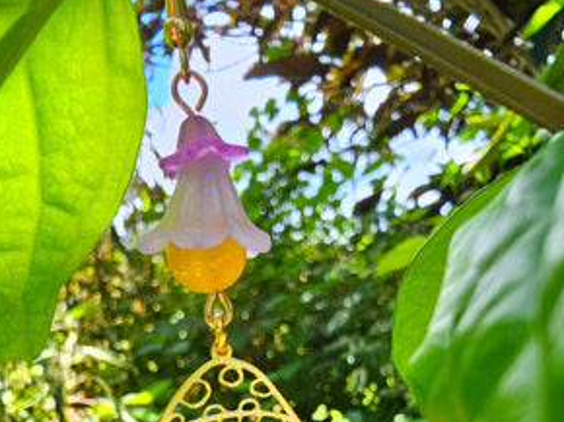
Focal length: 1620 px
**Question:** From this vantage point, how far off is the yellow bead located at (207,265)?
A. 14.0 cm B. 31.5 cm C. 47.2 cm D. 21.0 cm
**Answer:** D.

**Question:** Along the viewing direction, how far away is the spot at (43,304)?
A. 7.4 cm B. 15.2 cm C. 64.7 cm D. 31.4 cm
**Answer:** B.

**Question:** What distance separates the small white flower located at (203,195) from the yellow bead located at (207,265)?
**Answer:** 1.0 cm

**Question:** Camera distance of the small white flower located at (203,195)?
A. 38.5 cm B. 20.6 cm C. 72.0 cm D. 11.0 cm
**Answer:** B.

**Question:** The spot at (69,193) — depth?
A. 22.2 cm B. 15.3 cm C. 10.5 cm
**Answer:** B.

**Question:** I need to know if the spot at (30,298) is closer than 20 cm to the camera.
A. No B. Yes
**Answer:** B.

